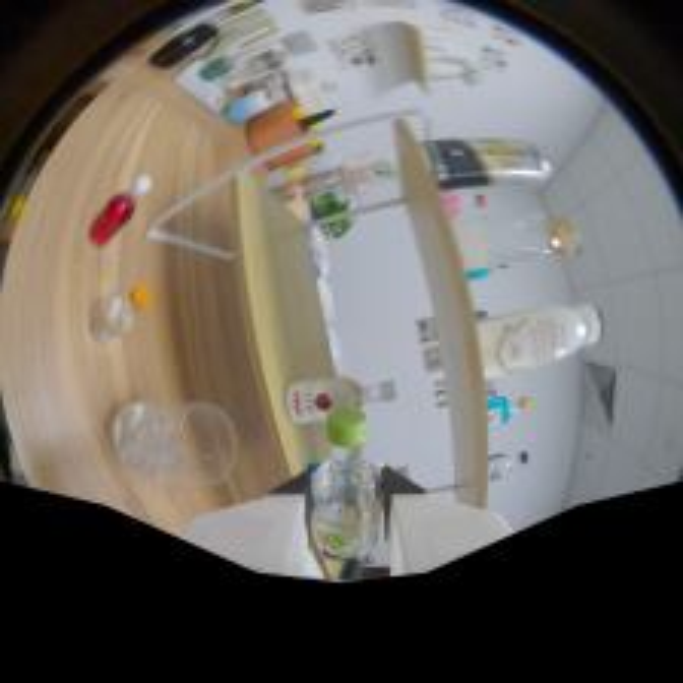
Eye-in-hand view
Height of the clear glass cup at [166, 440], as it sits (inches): 5.4
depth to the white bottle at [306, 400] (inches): 8.9
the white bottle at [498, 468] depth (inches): 11.2
